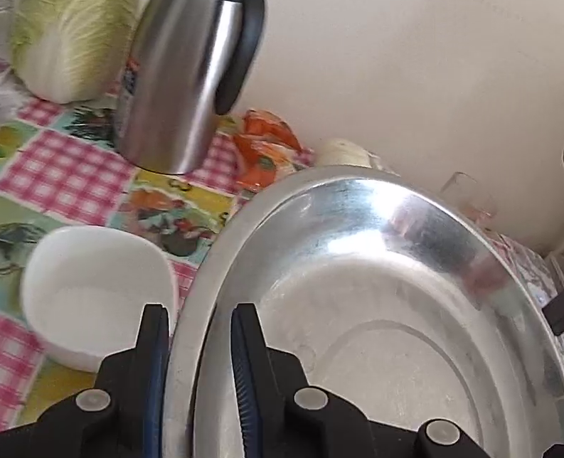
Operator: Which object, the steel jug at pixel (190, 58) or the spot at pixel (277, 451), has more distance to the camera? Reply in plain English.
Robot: For the steel jug at pixel (190, 58) versus the spot at pixel (277, 451), the deeper object is the steel jug at pixel (190, 58).
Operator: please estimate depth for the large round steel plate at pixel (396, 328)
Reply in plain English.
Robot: Judging by eye, the large round steel plate at pixel (396, 328) is 7.6 inches from the camera.
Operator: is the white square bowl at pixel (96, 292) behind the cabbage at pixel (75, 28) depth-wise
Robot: no
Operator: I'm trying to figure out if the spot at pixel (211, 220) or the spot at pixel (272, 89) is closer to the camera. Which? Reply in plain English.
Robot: Between the spot at pixel (211, 220) and the spot at pixel (272, 89), the lens is nearest to the spot at pixel (211, 220).
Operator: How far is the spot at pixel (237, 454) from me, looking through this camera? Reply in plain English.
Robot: The spot at pixel (237, 454) appears at a camera distance of 5.0 inches.
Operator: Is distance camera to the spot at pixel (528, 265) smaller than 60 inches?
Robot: yes
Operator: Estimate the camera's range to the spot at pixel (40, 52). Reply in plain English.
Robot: The spot at pixel (40, 52) lies at roughly 16.2 inches from the camera.
